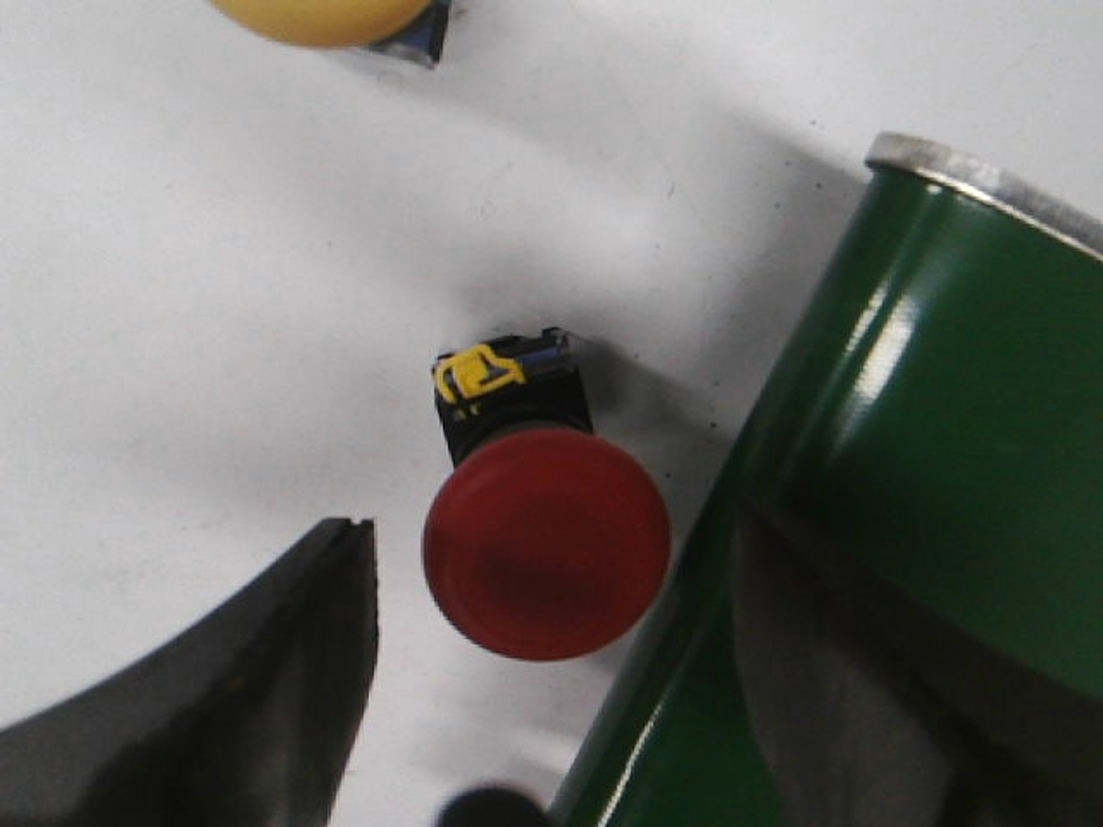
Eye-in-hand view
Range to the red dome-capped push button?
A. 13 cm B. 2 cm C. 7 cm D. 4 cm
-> A
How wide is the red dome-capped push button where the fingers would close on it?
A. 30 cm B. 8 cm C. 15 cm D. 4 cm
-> D
